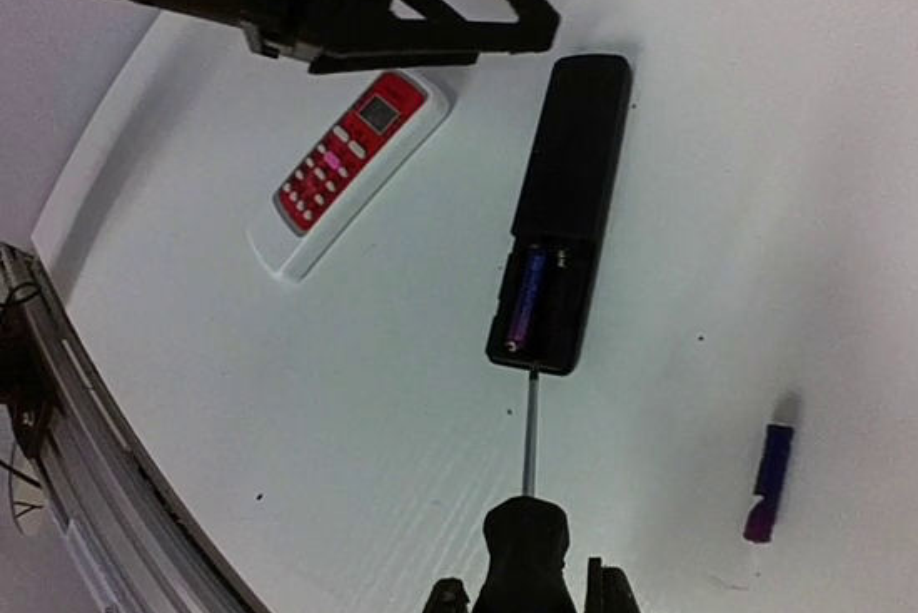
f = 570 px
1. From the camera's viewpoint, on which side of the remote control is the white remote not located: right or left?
right
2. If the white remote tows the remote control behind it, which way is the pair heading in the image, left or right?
left
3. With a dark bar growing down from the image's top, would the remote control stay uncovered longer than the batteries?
no
